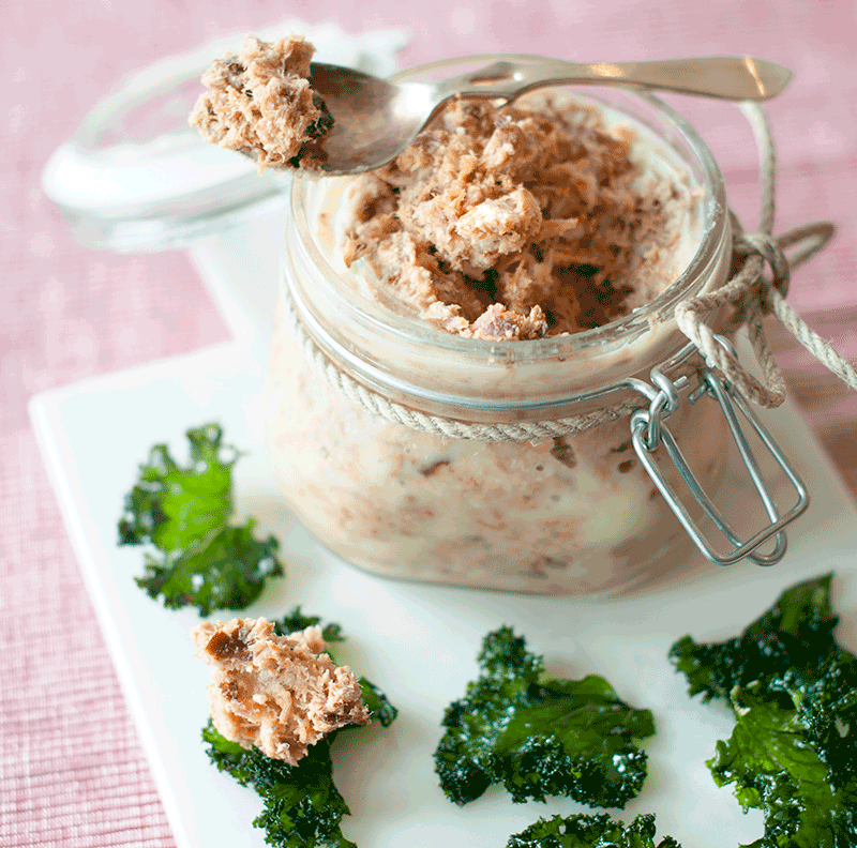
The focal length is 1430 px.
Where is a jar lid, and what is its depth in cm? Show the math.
Pixel: (170, 159)
Endpoints: (64, 216), (399, 30)
Apparent size = √((399 - 64)² + (216 - 30)²) = 383 px
True size ≈ 10.5 cm
Depth = focal length · true size / apparent size = 1430 · 10.5 / 383 = 39.2 cm
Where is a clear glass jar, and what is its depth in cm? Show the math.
Pixel: (476, 380)
Endpoints: (270, 449), (716, 406)
Apparent size = √((716 - 270)² + (449 - 406)²) = 448 px
True size ≈ 9.1 cm
Depth = focal length · true size / apparent size = 1430 · 9.1 / 448 = 29.0 cm
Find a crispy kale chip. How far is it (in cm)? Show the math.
Pixel: (540, 732)
Endpoints: (446, 715), (645, 754)
Apparent size = √((645 - 446)² + (754 - 715)²) = 203 px
True size ≈ 4.2 cm
Depth = focal length · true size / apparent size = 1430 · 4.2 / 203 = 29.6 cm
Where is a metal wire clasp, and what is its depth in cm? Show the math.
Pixel: (661, 435)
Endpoints: (652, 368), (777, 561)
Apparent size = √((777 - 652)² + (561 - 368)²) = 230 px
True size ≈ 4.5 cm
Depth = focal length · true size / apparent size = 1430 · 4.5 / 230 = 28.0 cm
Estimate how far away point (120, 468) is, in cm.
35.1
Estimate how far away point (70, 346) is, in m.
0.43
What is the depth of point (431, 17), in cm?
50.9
